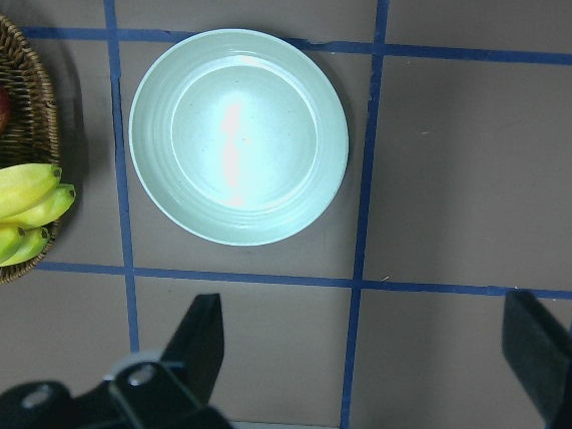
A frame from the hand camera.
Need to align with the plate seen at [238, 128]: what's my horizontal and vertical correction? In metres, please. left by 0.100 m; up by 0.035 m
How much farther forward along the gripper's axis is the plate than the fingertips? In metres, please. about 0.283 m
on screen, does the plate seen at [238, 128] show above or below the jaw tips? above
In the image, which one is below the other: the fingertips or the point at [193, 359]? the point at [193, 359]
